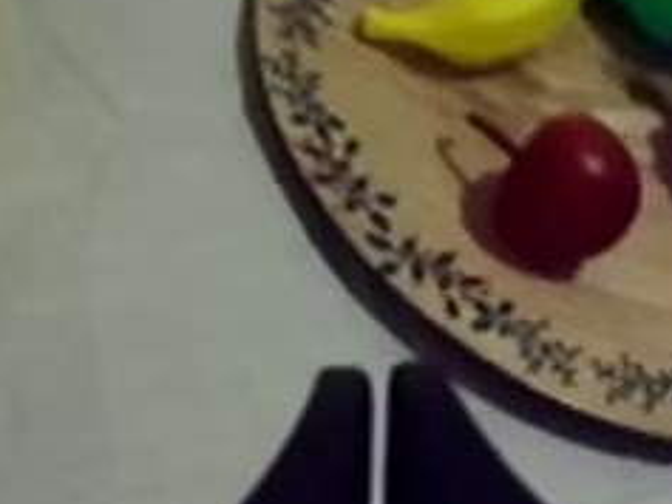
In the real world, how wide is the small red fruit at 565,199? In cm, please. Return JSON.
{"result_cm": 5.1}

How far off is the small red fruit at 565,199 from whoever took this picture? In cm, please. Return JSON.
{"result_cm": 35.3}

